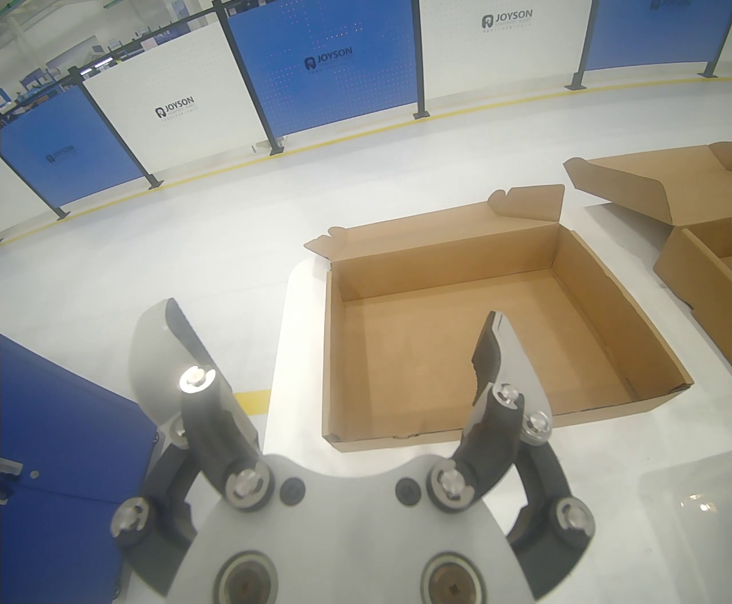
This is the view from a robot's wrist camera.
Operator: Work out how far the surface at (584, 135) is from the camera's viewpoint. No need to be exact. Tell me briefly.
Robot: 1.9 metres or so.
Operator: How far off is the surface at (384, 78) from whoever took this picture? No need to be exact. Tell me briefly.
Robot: 2.4 metres from the camera.
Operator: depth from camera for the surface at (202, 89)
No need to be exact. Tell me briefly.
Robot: Around 2.4 metres.
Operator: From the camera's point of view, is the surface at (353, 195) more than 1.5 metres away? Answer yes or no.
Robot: Yes.
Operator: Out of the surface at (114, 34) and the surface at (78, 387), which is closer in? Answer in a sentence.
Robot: It looks like the surface at (78, 387) is nearer.
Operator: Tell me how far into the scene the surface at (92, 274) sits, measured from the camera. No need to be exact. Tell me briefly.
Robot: Around 2.1 metres.
